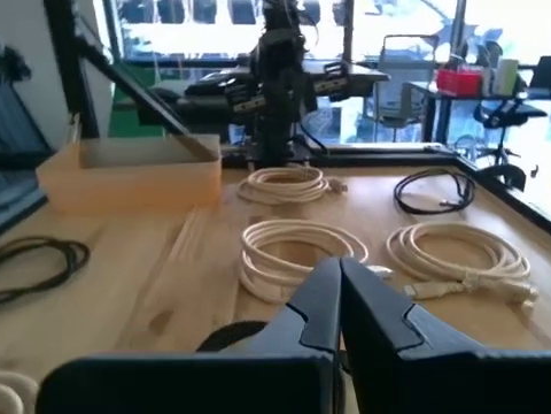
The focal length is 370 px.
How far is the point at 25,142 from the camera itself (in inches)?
115.64

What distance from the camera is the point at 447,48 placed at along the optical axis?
10.269ft

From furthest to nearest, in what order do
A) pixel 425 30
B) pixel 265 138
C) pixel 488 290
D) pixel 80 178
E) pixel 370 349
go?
pixel 425 30
pixel 265 138
pixel 80 178
pixel 488 290
pixel 370 349

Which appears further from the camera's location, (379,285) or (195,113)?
(195,113)

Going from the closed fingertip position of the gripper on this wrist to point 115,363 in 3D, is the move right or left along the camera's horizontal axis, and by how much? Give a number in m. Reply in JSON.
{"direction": "left", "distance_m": 0.035}

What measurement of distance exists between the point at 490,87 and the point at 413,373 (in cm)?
261.4

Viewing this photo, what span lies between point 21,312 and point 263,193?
1.125 feet

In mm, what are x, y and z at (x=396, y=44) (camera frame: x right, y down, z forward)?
(1028, -1374, 3047)

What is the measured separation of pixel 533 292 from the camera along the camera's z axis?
0.340 m

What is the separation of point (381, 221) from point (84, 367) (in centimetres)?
51.5

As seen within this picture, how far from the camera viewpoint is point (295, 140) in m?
0.748

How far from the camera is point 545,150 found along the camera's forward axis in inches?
138.72

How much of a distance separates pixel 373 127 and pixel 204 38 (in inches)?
63.52

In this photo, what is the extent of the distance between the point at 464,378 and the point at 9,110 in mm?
3426

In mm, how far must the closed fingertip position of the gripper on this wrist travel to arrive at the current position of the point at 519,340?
293

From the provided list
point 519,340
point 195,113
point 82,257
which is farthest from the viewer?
point 195,113

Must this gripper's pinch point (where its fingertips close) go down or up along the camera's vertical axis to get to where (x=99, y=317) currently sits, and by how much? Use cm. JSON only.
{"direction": "down", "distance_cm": 8.4}

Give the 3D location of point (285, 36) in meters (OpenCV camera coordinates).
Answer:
(0.016, -0.258, 0.560)

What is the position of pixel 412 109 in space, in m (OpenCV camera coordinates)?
(1.116, -0.786, 2.915)

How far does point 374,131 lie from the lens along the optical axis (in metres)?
3.038

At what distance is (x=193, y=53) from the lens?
3231mm

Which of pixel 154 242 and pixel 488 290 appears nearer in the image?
pixel 488 290

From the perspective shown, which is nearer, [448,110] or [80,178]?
[80,178]

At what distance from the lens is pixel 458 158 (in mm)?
737

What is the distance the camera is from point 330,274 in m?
0.090

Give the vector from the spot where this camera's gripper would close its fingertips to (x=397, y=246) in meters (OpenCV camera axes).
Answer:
(0.131, 0.030, 0.337)

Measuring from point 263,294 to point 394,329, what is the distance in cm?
32.0
